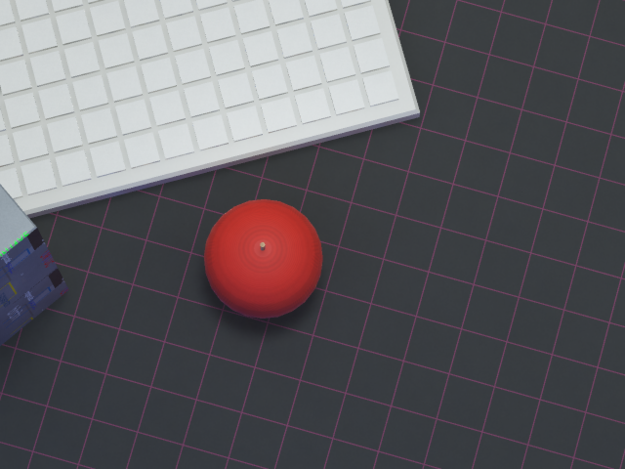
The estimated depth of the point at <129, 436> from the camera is 1.33 metres.
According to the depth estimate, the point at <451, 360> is 1.34 metres from the camera.
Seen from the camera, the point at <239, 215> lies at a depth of 1.30 metres.
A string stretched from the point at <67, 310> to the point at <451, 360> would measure 0.21 metres.
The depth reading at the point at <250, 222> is 1.30 metres.
